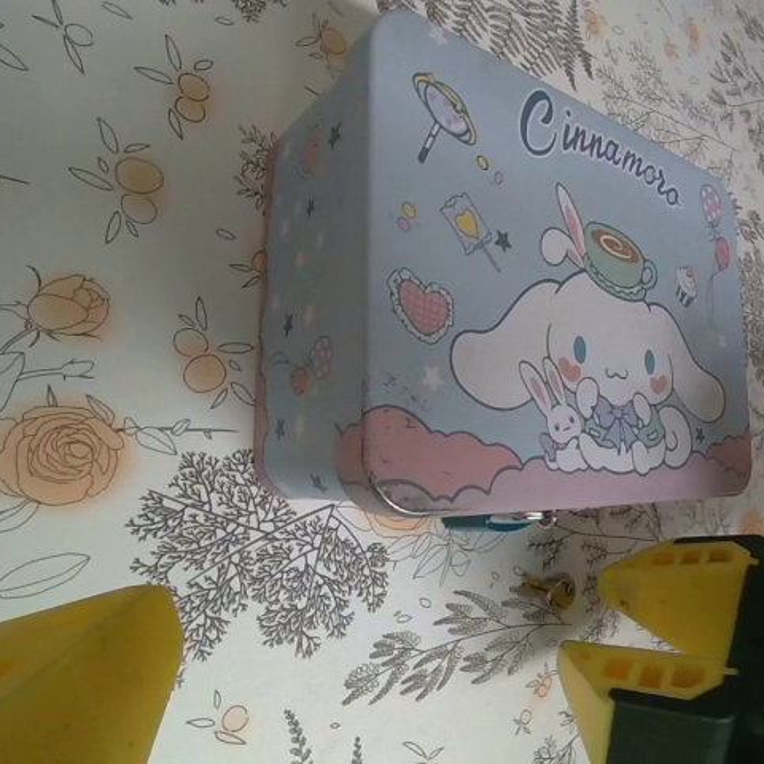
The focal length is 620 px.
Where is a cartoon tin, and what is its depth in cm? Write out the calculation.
Pixel: (484, 239)
Edge pixels: (503, 62), (503, 511)
Apparent span = 511 - 62 = 449 px
Real span: about 12.6 cm
Distance = focal length * real span / apparent span = 620 * 12.6 / 449 = 17.4 cm
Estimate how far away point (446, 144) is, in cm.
16.1
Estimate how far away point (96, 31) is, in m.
0.180
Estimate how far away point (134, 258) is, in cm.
17.9
